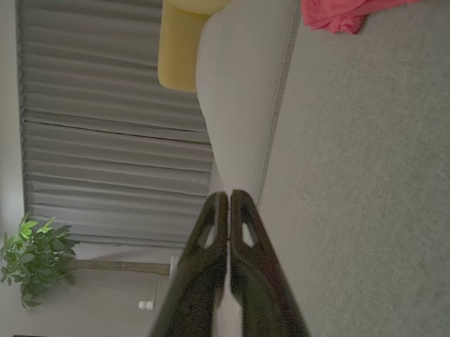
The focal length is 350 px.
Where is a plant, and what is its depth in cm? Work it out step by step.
Position in the image: (36, 251)
Opposite edges: (35, 305), (39, 227)
Apparent size = √((39 - 35)² + (305 - 227)²) = 78 px
True size ≈ 70.7 cm
Depth = focal length · true size / apparent size = 350 · 70.7 / 78 = 317.2 cm
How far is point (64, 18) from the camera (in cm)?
331.6
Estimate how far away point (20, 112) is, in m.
3.523
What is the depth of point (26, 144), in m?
3.672
